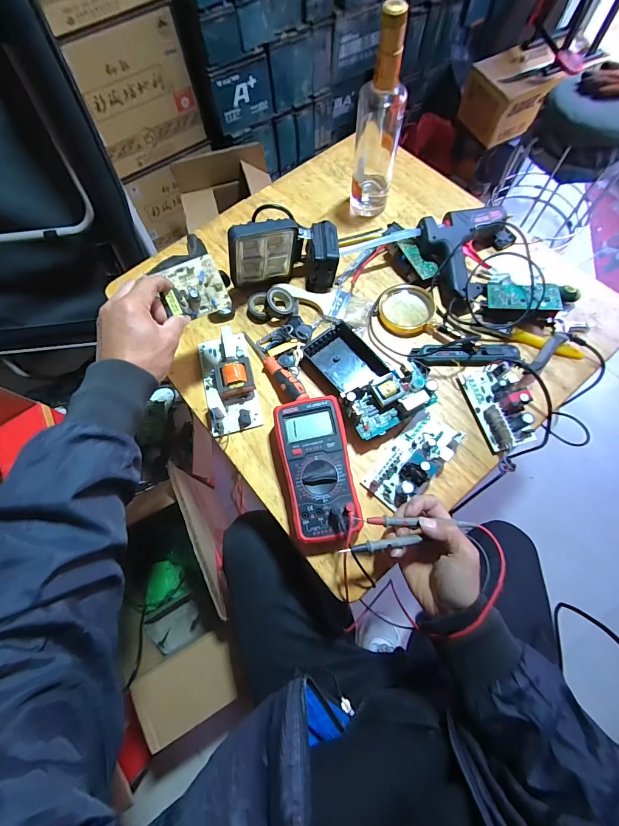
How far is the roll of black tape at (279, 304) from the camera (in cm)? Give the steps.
Opposite edges: (279, 286), (279, 319)
Actual size across the line of sight: about 5.6 cm
Size in pixels = 319 - 286 = 33 px
Focal length: about 340 px
Distance = focal length * actual size / size in pixels = 340 * 5.6 / 33 = 57.7 cm
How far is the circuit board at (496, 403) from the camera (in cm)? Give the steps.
Opposite edges: (473, 368), (510, 451)
Actual size across the line of sight: about 13.2 cm
Size in pixels = sqrt((510 - 473)^2 + (451 - 368)^2) = 91 px
Distance = focal length * actual size / size in pixels = 340 * 13.2 / 91 = 49.3 cm
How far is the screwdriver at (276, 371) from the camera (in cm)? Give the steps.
Opposite edges: (245, 333), (285, 402)
Actual size across the line of sight: about 12.4 cm
Size in pixels = sqrt((285 - 245)^2 + (402 - 333)^2) = 80 px
Distance = focal length * actual size / size in pixels = 340 * 12.4 / 80 = 52.7 cm
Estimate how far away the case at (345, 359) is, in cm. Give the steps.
Opposite edges: (316, 337), (365, 385)
Actual size across the line of sight: about 10.8 cm
Size in pixels = sqrt((365 - 316)^2 + (385 - 337)^2) = 69 px
Distance = focal length * actual size / size in pixels = 340 * 10.8 / 69 = 53.2 cm
